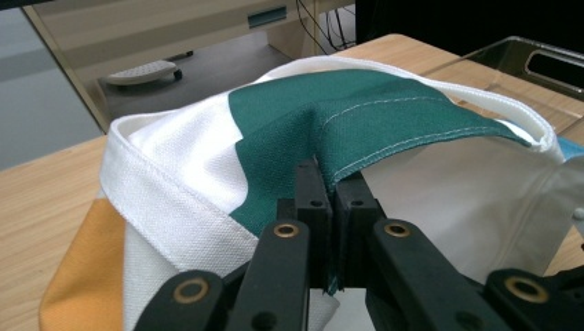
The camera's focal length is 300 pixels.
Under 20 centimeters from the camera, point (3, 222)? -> No.
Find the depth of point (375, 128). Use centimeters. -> 11.8 centimeters.
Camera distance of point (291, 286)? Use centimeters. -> 5.5 centimeters.
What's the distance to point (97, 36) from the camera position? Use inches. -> 46.6 inches.
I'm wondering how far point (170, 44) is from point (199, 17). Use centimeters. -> 18.0 centimeters.
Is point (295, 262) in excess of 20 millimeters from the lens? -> Yes.
